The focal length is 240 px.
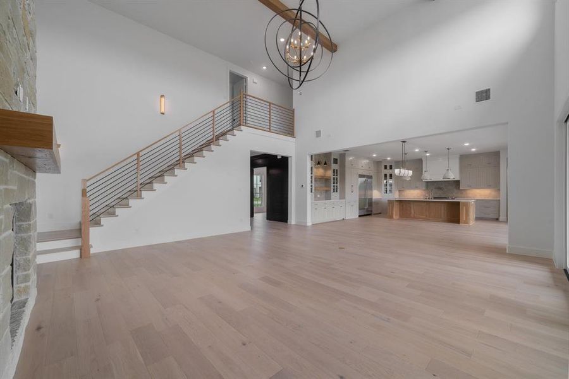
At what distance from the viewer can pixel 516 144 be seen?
4.31m

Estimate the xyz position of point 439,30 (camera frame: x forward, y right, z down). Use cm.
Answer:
(534, 346, -356)

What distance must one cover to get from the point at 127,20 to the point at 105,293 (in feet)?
22.8

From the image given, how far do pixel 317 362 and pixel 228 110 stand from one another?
823 cm

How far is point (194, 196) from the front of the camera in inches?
229

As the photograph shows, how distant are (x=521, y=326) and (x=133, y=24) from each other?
9.19 m

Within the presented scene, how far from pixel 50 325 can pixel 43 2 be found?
672 cm

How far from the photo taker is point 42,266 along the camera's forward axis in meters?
3.64

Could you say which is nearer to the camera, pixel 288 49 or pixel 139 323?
pixel 139 323

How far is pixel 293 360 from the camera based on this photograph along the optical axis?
1.57m

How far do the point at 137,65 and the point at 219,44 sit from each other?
250cm

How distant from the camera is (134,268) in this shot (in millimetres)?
3527

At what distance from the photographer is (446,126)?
5.15 metres

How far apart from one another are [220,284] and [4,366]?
1811mm

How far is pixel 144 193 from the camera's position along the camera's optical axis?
509 cm

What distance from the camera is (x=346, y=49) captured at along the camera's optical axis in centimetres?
716

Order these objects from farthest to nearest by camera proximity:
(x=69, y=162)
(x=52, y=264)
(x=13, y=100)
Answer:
(x=69, y=162)
(x=52, y=264)
(x=13, y=100)

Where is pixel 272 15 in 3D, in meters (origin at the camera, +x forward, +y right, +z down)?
(6.44, -0.32, -4.70)

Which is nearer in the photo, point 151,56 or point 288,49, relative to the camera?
point 288,49

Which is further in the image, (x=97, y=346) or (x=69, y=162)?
(x=69, y=162)

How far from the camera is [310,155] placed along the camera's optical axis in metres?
8.17

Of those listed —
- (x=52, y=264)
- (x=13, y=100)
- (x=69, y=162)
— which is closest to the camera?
(x=13, y=100)

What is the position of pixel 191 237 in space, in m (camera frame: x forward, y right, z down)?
(5.73, -2.24, 1.15)
